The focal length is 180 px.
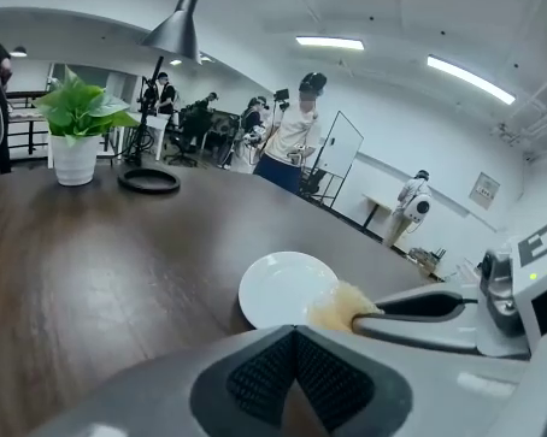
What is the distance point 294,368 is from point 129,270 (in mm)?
190

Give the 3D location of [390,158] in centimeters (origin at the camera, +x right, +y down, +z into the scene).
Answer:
(215.2, -117.2, 294.1)

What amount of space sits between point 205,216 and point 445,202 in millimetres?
3855

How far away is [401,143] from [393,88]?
1187 mm

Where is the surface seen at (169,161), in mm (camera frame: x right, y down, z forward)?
(-1898, -1048, 3096)

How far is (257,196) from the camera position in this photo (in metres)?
0.557

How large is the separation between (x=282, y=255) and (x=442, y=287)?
205mm

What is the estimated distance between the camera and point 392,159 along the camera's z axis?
2.929m

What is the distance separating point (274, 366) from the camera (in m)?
0.075

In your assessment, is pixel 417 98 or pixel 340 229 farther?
pixel 417 98

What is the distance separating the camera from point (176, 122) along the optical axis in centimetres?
310.3

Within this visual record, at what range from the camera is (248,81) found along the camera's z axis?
3.653 meters

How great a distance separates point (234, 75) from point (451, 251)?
5.767 meters

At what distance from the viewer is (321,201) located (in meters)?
3.581

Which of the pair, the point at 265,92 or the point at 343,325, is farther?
the point at 265,92

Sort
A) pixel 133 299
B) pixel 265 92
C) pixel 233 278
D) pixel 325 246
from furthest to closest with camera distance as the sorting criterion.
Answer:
pixel 265 92 → pixel 325 246 → pixel 233 278 → pixel 133 299

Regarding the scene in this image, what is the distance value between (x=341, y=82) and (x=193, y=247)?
449.8cm

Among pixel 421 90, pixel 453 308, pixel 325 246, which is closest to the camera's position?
pixel 453 308

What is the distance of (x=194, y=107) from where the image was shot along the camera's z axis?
289.4 centimetres

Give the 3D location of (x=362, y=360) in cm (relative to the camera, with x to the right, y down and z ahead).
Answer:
(3.4, 5.5, 5.3)

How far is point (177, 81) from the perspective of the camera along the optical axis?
3.543 meters

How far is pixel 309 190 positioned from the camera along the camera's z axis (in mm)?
3300

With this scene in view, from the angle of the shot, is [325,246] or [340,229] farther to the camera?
[340,229]
